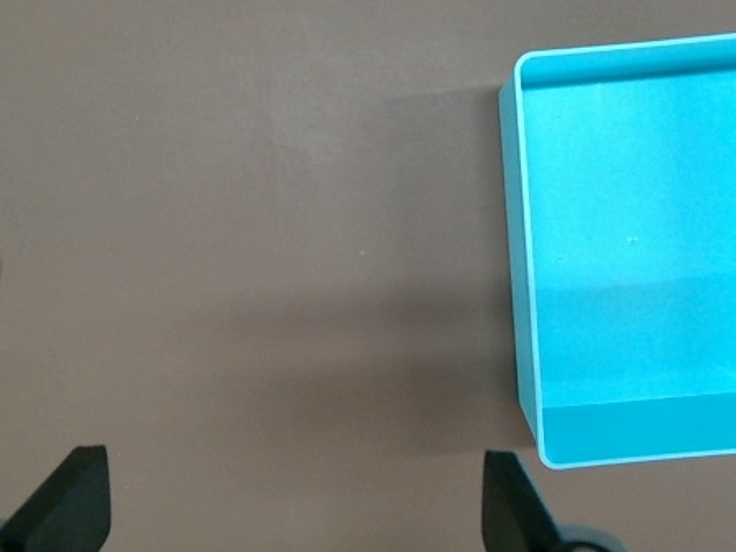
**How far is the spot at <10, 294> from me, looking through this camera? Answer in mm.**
Approximately 583mm.

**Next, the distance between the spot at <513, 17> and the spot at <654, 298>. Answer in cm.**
My estimate is 28.4cm.

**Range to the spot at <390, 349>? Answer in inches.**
23.5in or so.

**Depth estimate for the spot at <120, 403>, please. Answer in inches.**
The camera is 23.7in from the spot at <120, 403>.

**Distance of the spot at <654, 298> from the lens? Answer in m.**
Its depth is about 0.591m.

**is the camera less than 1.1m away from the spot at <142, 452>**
Yes.

